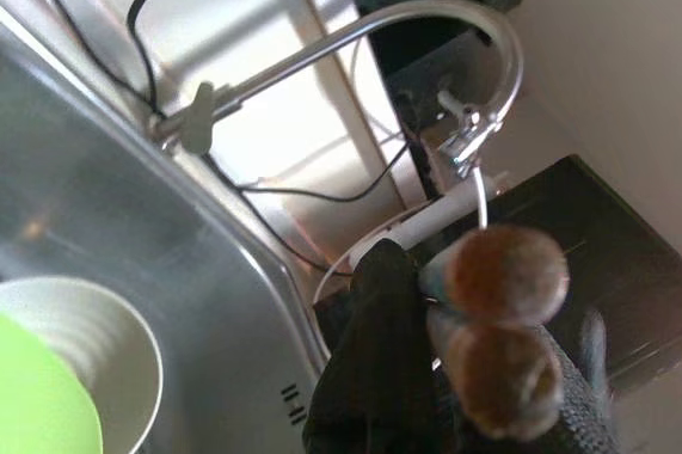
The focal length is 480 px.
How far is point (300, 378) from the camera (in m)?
0.562
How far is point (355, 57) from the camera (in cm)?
53.7
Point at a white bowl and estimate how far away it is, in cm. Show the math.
Pixel: (108, 366)
Edges: (51, 275), (144, 439)
Size in the image = √((144 − 51)² + (439 − 275)²) = 189 px
True size ≈ 14.9 cm
Depth = focal length × true size / size in the image = 480 × 14.9 / 189 = 37.8 cm
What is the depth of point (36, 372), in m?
0.351
